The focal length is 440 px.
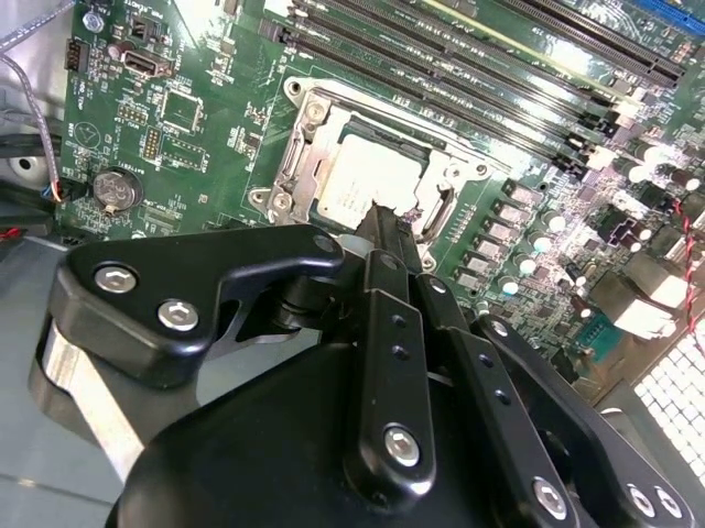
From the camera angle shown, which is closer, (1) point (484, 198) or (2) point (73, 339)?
(2) point (73, 339)

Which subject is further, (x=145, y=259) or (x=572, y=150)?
(x=572, y=150)

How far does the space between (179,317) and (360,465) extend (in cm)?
3.7

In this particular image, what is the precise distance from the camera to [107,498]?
0.140m

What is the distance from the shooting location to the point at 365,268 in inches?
4.57

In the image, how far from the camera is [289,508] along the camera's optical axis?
0.183 ft

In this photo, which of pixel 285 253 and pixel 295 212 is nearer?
pixel 285 253

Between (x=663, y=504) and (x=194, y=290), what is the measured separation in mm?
96

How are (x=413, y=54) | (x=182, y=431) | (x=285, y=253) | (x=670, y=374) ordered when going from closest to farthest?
(x=182, y=431) < (x=285, y=253) < (x=413, y=54) < (x=670, y=374)

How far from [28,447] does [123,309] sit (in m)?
0.118

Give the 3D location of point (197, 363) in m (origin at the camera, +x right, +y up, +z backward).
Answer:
(-0.025, -0.017, -0.072)

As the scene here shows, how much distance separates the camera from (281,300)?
10.7 cm

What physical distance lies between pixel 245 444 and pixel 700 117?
0.234 m

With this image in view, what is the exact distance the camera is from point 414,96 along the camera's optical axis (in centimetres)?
19.0

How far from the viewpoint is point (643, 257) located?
0.219 metres

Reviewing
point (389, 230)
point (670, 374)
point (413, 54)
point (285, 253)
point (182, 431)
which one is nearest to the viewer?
point (182, 431)

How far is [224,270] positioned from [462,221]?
0.518 feet

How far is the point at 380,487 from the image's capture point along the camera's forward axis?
0.060 m

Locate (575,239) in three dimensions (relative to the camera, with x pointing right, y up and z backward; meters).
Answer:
(0.116, 0.011, -0.223)

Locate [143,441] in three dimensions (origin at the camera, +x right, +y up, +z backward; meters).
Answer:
(-0.030, -0.026, -0.062)

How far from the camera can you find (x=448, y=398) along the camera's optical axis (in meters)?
0.088

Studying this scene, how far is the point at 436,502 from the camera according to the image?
0.214 ft

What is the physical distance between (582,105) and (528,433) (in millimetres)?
166
